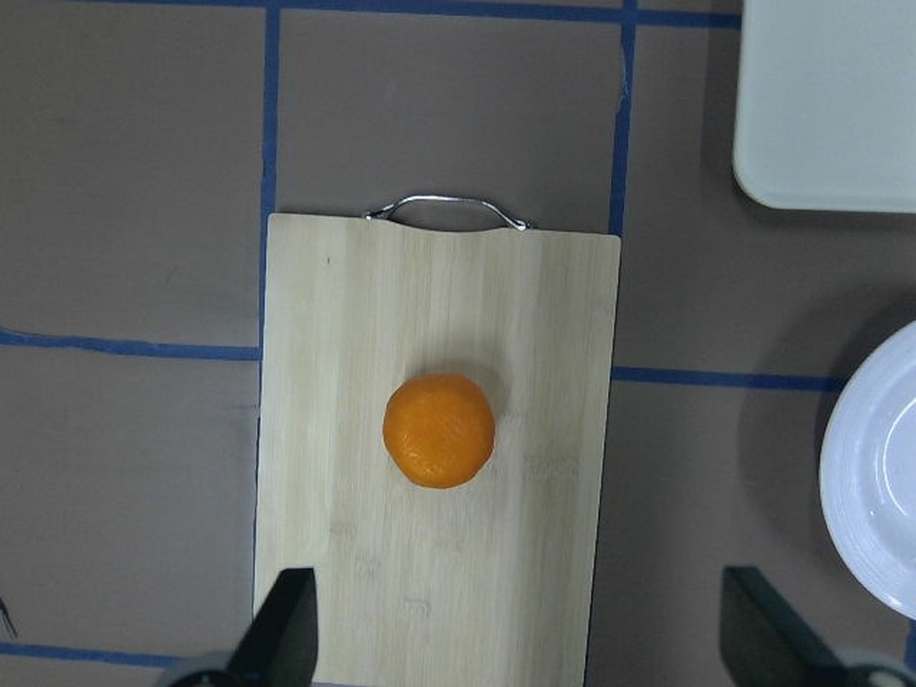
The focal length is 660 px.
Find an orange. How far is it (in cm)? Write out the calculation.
Position in the image: (440, 425)
Edges: (438, 374), (438, 487)
Apparent span = 487 - 374 = 113 px
Real span ~ 7.0 cm
Distance = focal length * real span / apparent span = 660 * 7.0 / 113 = 40.9 cm
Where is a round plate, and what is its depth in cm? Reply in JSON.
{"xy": [869, 440], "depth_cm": 44.4}
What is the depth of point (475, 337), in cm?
45.7
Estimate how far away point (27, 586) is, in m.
0.497
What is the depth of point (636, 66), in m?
0.448
